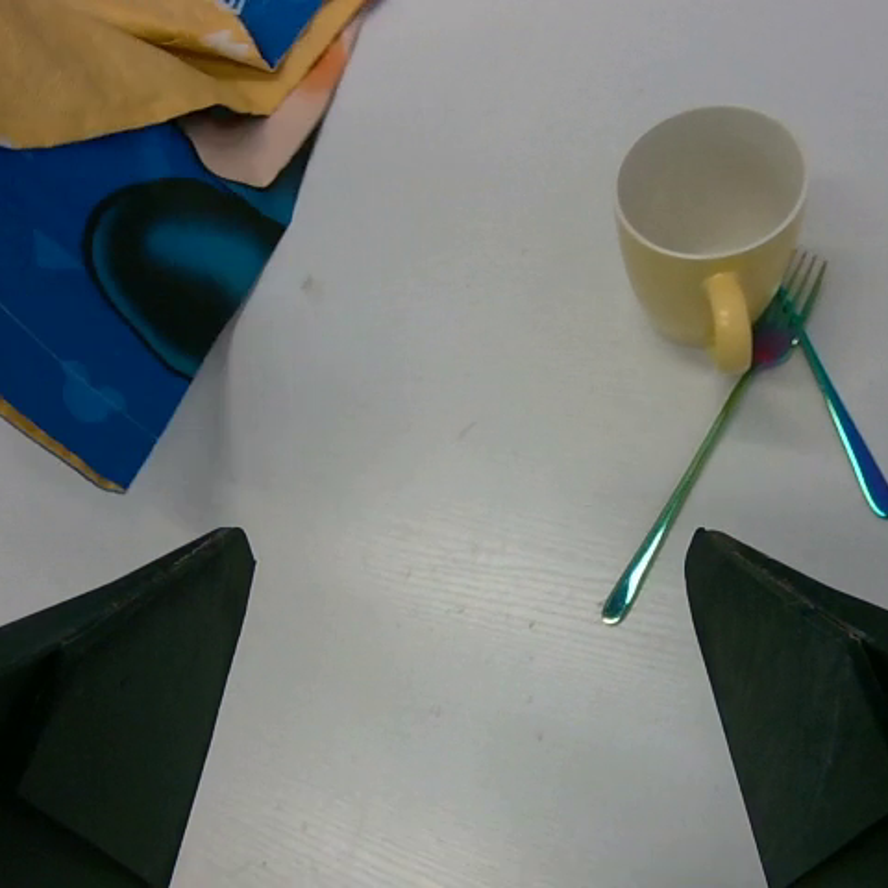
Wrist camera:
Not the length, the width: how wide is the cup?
7.9 cm
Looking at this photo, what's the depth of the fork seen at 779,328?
37.0 cm
